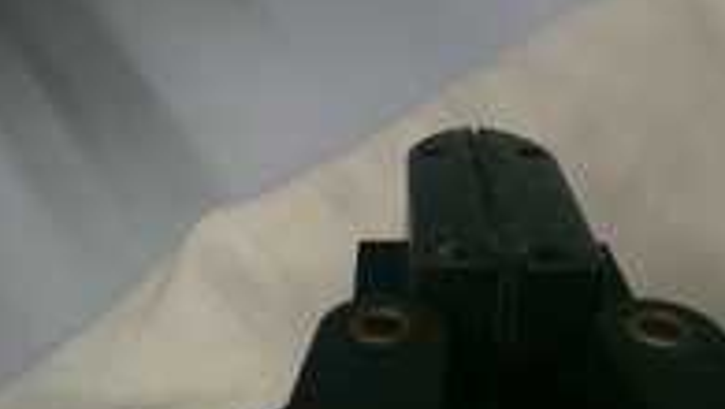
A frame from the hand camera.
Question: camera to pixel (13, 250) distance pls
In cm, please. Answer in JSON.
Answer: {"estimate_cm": 20.0}

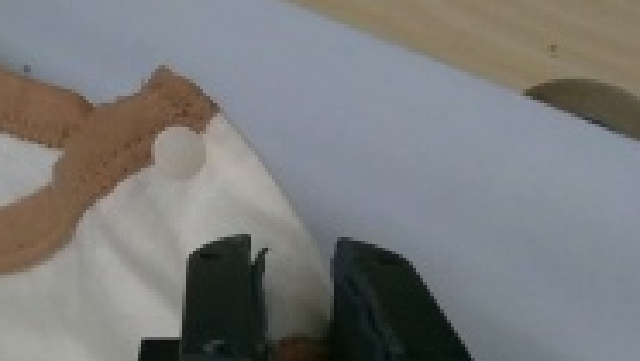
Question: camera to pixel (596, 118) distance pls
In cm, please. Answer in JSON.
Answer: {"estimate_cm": 25.4}

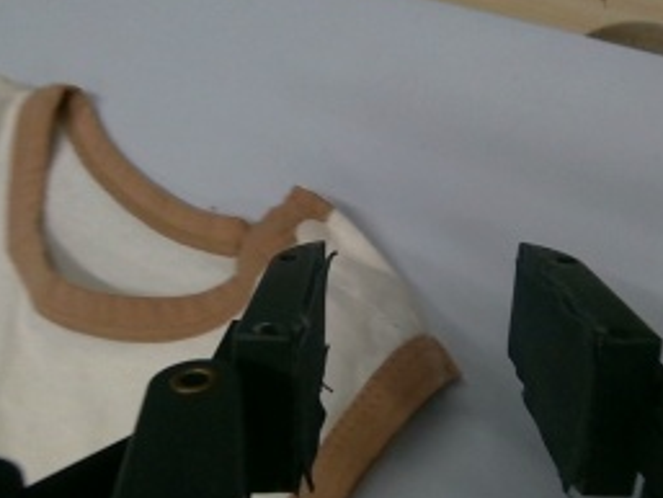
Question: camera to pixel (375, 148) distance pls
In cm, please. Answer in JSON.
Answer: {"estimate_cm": 17.3}

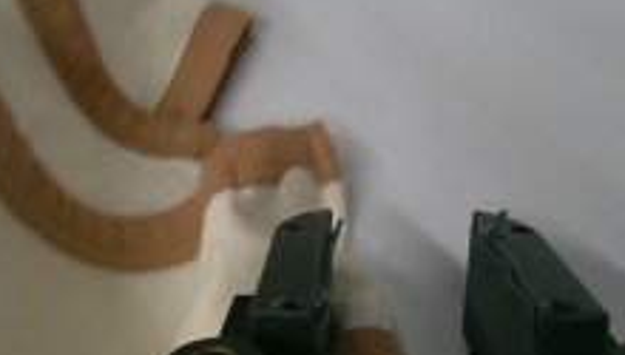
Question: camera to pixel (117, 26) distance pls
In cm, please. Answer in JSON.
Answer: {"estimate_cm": 13.8}

